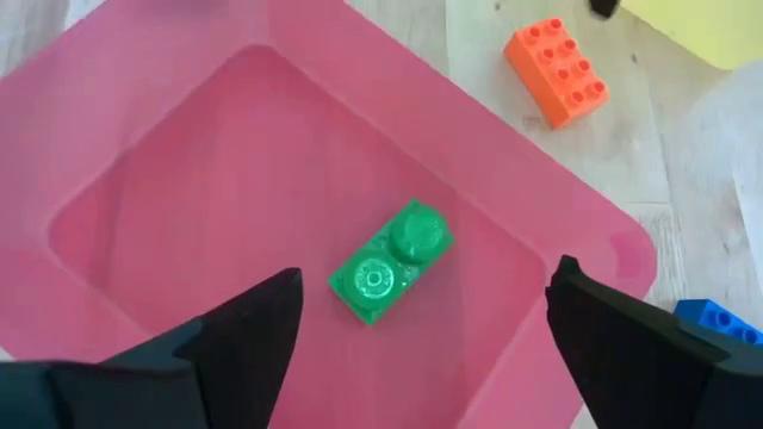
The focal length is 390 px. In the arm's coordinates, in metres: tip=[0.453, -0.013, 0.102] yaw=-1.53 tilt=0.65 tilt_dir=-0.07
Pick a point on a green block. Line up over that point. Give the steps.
Green block: pixel (390, 265)
Going straight down, the gripper lands at: (394, 300)
Error right in the image ≈ -0.002 m
Error up in the image ≈ 0.016 m
Image right, in the arm's axes = (cos(yaw), sin(yaw)) = (cos(-1.53), sin(-1.53)) = (0.041, -0.999)
Image up, in the arm's axes = (-sin(yaw), cos(yaw)) = (0.999, 0.041)
Move = error right × image right + error up × image up = -0.002 × (0.041, -0.999) + 0.016 × (0.999, 0.041) = (0.016, 0.003) m
New position = tip + move = (0.453, -0.013) + (0.016, 0.003) = (0.469, -0.010) m
Length of the move = √(0.016² + 0.003²) = 0.016 m
Lined up before the move (within 0.02 m)? 0.016 < 0.02, so yes
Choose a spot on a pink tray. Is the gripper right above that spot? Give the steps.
Pink tray: pixel (144, 107)
Going straight down, the gripper lands at: (394, 300)
Error right in the image ≈ -0.134 m
Error up in the image ≈ 0.103 m
Image right, in the arm's axes = (cos(yaw), sin(yaw)) = (cos(-1.53), sin(-1.53)) = (0.041, -0.999)
Image up, in the arm's axes = (-sin(yaw), cos(yaw)) = (0.999, 0.041)
Move = error right × image right + error up × image up = -0.134 × (0.041, -0.999) + 0.103 × (0.999, 0.041) = (0.097, 0.138) m
New position = tip + move = (0.453, -0.013) + (0.097, 0.138) = (0.550, 0.125) m
Length of the move = √(0.097² + 0.138²) = 0.169 m
Lined up (within 0.02 m)? 0.169 ≥ 0.02, so no
